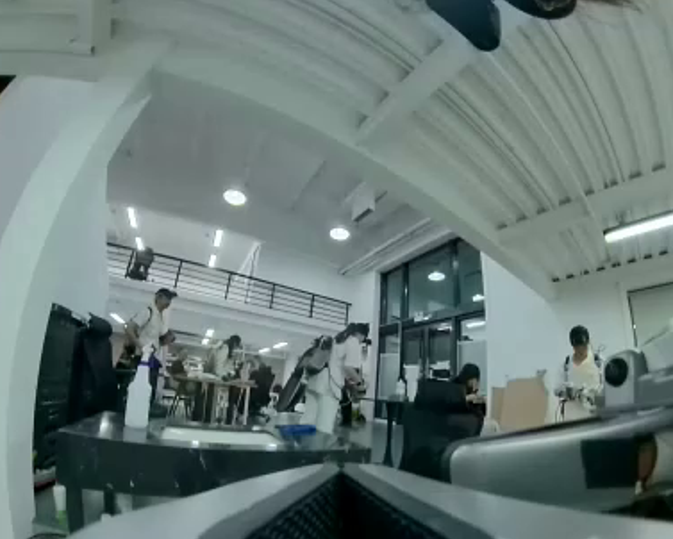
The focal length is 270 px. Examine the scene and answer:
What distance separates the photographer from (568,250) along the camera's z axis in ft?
9.165

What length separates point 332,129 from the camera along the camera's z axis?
176.7 centimetres

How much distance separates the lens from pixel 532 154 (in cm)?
183.8

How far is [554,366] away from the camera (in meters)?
3.135

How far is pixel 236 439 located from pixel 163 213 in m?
7.889

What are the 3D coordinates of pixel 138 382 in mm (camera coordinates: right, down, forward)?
(-660, 338, 718)

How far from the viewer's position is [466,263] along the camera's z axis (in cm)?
557.6

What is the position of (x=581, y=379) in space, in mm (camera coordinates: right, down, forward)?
(1860, 718, 1483)

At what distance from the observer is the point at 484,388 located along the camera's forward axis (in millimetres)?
4089

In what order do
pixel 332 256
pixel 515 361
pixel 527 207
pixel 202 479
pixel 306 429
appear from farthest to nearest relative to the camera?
pixel 332 256 > pixel 515 361 > pixel 527 207 > pixel 306 429 > pixel 202 479

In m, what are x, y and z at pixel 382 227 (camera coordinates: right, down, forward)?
(1.203, -1.118, 7.152)

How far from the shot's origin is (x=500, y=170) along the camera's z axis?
2031mm

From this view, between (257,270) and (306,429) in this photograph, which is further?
(257,270)

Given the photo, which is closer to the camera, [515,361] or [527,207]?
[527,207]

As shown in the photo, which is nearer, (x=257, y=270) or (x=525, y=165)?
(x=525, y=165)

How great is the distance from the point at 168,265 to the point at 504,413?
766.8 centimetres

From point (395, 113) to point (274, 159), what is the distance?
15.196 ft

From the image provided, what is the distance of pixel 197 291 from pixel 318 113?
5.645 metres

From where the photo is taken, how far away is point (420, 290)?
21.345 ft

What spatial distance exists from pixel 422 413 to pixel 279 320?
5.564 meters

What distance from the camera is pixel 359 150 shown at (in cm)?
183.6

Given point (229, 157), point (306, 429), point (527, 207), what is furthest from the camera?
point (229, 157)

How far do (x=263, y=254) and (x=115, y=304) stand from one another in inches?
148.10
